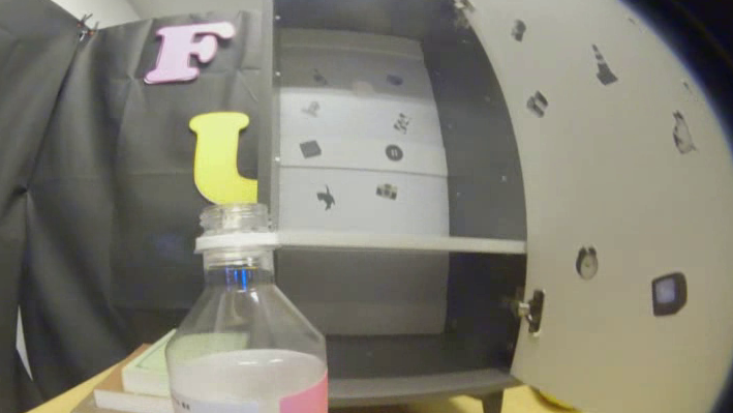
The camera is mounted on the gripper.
Query: Estimate the distance between the camera and point (388, 358).
A. 904 millimetres
B. 482 millimetres
Result: B
Query: Is it more than 1800 millimetres from the camera to point (319, 85)?
A. Yes
B. No
Result: B
Query: How far away from the viewer does point (157, 34) sit?
A. 689 millimetres
B. 1358 millimetres
C. 967 millimetres
D. 1906 millimetres
Result: C
Query: Compute the depth of point (99, 155) in camera coordinates.
A. 1613 millimetres
B. 753 millimetres
Result: B
Query: Along the viewing direction, how far away is point (194, 268)?
A. 779 millimetres
B. 1498 millimetres
C. 2881 millimetres
Result: A
Query: Tell me the distance from the camera to point (107, 83).
A. 464 millimetres
B. 834 millimetres
Result: B
Query: How far is point (344, 349) away from point (319, 85)?
A. 1767 millimetres
B. 680 millimetres
C. 422 millimetres
D. 1096 millimetres
Result: B
